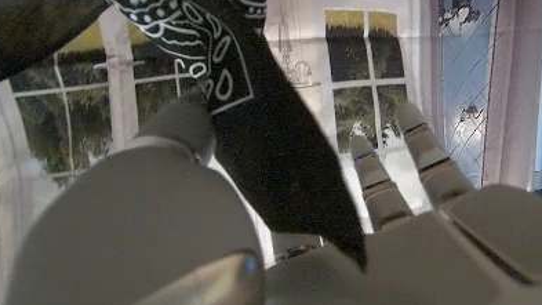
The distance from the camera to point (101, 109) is 21.8 in.
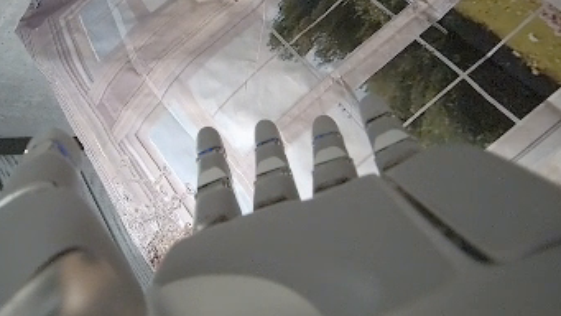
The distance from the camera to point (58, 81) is 28.3 in.
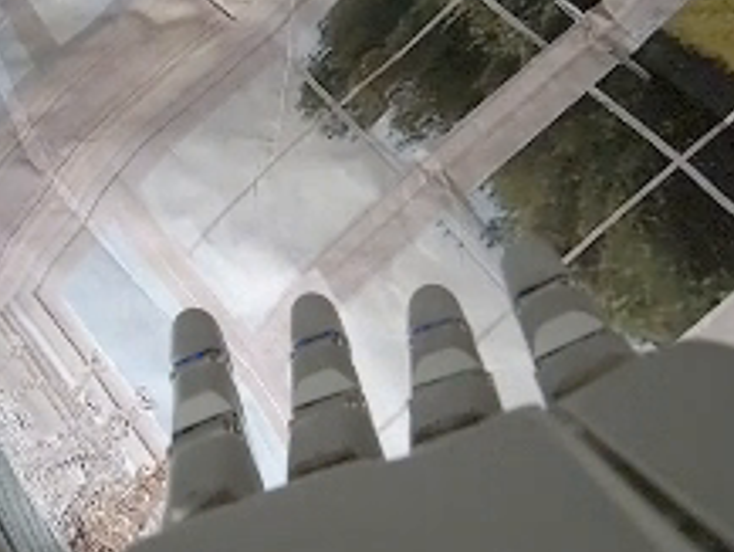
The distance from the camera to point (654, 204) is 20.5 in.
